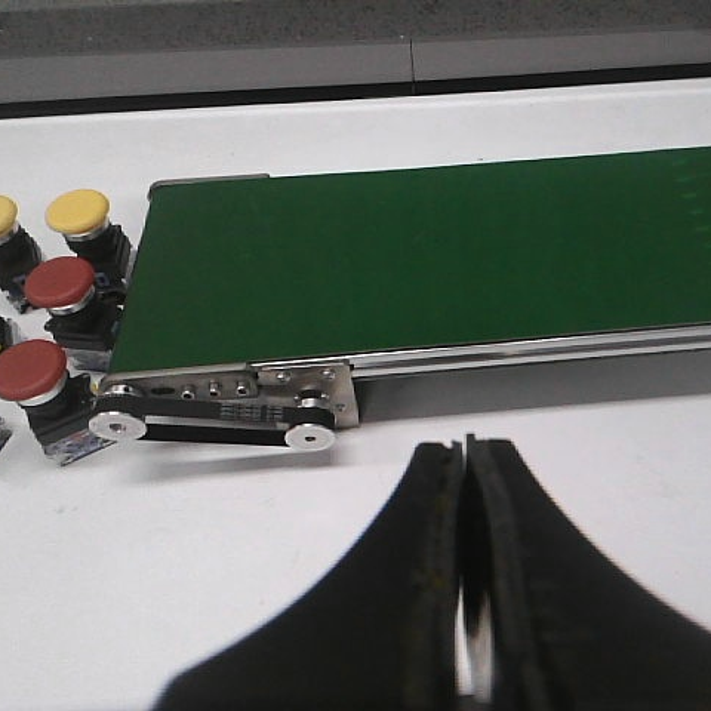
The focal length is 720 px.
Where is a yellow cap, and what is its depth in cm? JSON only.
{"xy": [79, 211], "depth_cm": 45.7}
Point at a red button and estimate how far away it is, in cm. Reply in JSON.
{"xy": [25, 371], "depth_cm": 38.1}
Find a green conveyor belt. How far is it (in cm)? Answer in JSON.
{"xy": [351, 262], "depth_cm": 43.4}
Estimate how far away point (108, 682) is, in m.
0.357
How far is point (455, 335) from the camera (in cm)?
39.9
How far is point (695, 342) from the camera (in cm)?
40.9
